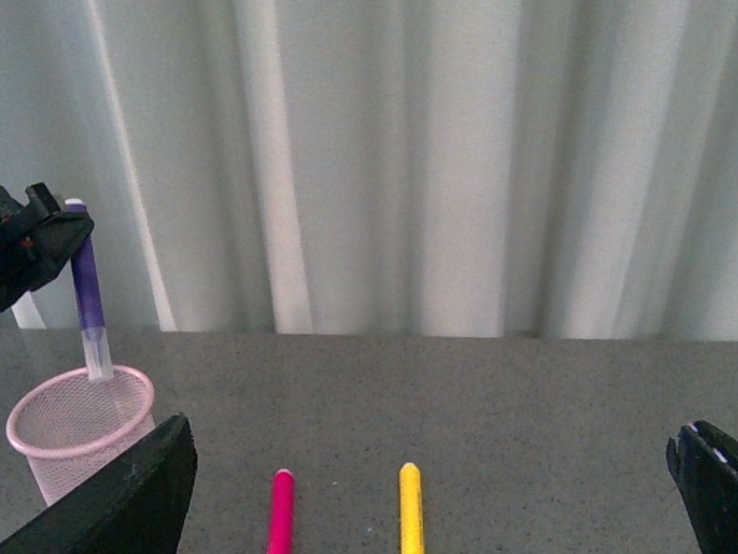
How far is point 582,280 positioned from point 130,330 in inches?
20.06

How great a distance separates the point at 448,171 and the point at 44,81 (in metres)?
0.404

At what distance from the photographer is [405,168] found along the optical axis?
1.997 feet

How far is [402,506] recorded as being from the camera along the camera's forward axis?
16.39 inches

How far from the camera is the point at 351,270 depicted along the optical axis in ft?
2.090

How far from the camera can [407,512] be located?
40.7cm

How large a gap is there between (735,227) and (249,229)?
1.693 ft

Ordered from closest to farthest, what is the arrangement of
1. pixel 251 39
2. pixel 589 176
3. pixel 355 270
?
pixel 251 39 < pixel 589 176 < pixel 355 270

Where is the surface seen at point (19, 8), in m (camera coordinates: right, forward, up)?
(-0.319, 0.548, 0.245)

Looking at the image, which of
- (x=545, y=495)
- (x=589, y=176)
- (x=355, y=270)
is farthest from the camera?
(x=355, y=270)

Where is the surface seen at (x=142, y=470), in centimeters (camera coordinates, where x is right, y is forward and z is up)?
(-3.2, 8.1, -2.7)

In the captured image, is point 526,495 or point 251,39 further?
point 251,39

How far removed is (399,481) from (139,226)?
36.9cm

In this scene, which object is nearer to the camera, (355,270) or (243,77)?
(243,77)

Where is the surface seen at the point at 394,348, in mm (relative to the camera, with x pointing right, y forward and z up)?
(27, 629, -77)

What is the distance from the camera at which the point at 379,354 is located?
0.618m

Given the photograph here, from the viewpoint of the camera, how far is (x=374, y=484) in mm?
453

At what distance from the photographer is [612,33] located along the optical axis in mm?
526

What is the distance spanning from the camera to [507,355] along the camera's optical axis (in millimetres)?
608

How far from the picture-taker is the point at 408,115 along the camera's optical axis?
1.914 ft

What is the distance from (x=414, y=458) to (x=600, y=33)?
41.3 cm

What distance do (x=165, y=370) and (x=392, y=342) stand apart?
239mm

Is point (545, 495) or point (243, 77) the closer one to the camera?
point (545, 495)
